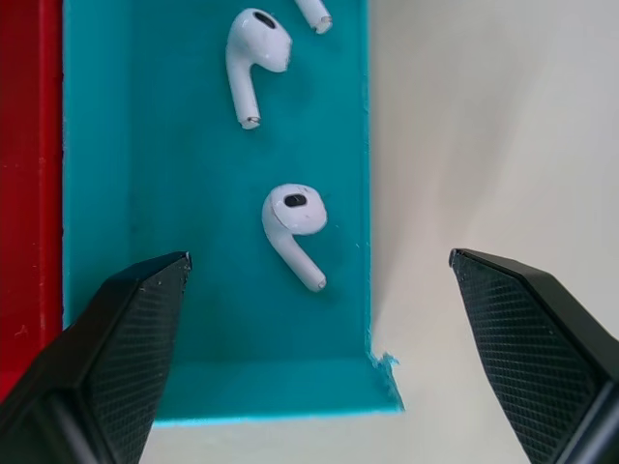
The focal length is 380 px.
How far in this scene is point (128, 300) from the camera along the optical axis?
0.068 m

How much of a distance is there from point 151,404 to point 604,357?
79 millimetres

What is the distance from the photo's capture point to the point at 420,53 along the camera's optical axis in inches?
5.51

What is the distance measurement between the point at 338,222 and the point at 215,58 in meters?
0.069

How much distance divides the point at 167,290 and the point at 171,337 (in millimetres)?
11

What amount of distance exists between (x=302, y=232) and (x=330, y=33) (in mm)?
71

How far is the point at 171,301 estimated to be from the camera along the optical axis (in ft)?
0.285

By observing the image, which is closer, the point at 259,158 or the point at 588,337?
the point at 588,337

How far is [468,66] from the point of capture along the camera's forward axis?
14.2 cm

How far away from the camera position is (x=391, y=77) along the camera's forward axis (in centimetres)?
13.9

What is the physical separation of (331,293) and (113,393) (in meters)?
0.078

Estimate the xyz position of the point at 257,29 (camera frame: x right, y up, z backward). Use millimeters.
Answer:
(-13, 59, -112)

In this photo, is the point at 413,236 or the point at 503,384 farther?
the point at 413,236

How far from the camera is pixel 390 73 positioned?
13.9 centimetres

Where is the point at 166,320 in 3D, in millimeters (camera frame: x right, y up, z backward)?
(-30, -20, -84)

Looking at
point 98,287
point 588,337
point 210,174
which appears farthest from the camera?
point 210,174

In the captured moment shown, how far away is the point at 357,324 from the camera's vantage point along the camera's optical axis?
0.417ft

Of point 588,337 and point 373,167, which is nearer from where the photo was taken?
point 588,337

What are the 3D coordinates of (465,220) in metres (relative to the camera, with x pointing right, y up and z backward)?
(0.060, 0.003, -0.140)

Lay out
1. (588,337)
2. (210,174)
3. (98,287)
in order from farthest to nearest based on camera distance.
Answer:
(210,174) → (98,287) → (588,337)

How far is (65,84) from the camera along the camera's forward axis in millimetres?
84

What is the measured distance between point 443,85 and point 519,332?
0.333ft

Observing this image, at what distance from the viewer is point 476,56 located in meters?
0.142
